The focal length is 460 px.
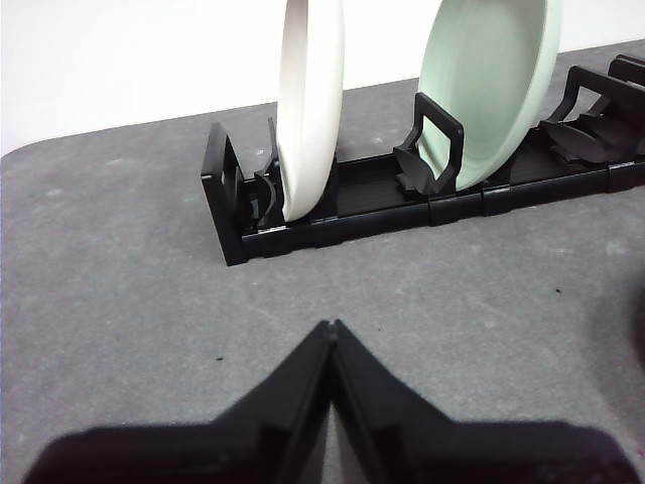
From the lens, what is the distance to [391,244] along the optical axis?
36.2cm

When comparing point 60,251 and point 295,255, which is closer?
point 295,255

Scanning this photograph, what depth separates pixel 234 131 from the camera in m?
0.631

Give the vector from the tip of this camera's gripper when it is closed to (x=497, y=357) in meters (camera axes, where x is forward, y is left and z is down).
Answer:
(0.137, -0.094, 0.035)

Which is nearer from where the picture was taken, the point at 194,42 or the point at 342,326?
the point at 342,326

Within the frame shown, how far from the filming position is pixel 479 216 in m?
0.380

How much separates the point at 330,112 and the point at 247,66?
47.4cm

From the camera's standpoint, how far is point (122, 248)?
0.405 m

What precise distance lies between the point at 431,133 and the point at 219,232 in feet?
0.732

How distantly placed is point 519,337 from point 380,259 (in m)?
0.115

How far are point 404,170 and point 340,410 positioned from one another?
0.345 m

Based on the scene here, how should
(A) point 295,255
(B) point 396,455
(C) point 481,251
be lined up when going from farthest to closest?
(A) point 295,255 > (C) point 481,251 > (B) point 396,455

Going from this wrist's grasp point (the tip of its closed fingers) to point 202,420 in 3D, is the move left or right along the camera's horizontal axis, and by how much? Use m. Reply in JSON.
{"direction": "left", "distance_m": 0.070}

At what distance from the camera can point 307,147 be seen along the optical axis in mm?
286

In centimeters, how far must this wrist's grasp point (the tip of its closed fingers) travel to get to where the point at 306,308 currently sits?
19.1

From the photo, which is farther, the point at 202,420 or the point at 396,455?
the point at 202,420

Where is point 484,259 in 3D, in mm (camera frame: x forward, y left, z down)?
(333, -112, 12)

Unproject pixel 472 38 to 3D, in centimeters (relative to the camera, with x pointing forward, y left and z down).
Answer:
(41.1, -12.7, -18.2)

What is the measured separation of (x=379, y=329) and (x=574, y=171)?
224 mm

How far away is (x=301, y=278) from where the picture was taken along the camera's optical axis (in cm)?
34.0

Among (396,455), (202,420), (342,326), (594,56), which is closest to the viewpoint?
(396,455)

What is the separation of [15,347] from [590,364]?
14.23 inches

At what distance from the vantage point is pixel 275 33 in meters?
0.675

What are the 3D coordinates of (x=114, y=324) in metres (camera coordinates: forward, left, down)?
(0.322, 0.151, 0.057)

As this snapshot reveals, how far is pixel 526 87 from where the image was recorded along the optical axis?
11.87 inches

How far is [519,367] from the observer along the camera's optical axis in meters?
0.252

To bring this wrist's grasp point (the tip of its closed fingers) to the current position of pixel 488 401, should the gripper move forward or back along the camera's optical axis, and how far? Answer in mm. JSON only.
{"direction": "forward", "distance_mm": 114}
